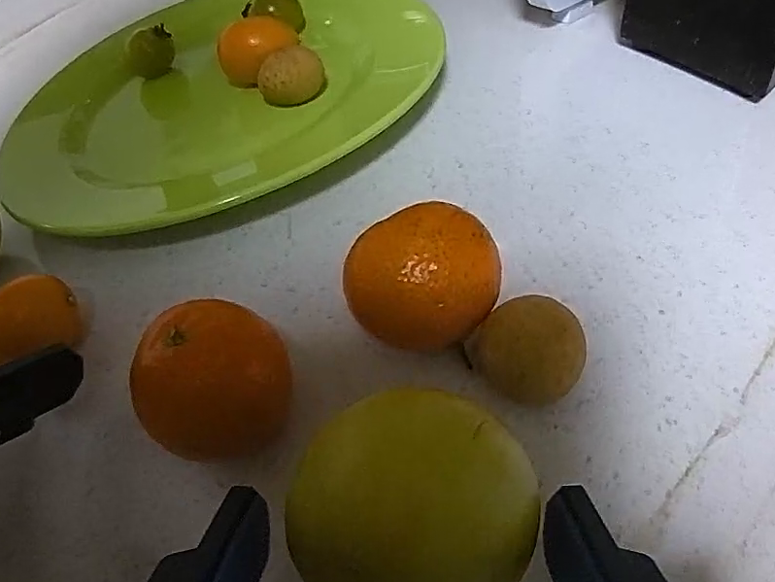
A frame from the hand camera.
1. I'm curious how wide the small tan round fruit @ (527, 348) is. I need it in centimeters. Answer in a sentence.
A grasp on the small tan round fruit @ (527, 348) requires a jaw opening of about 2.7 cm.
2. what is distance of the yellow-green fruit @ (411, 528) to the camera
I need it in centimeters. Answer in a sentence.
The yellow-green fruit @ (411, 528) lies at roughly 9.4 cm from the camera.
3. How much is the distance from the small tan round fruit @ (527, 348) to the yellow-green fruit @ (411, 528) (centimeters)? Answer in a sentence.
The distance from the small tan round fruit @ (527, 348) to the yellow-green fruit @ (411, 528) is 6.1 cm.
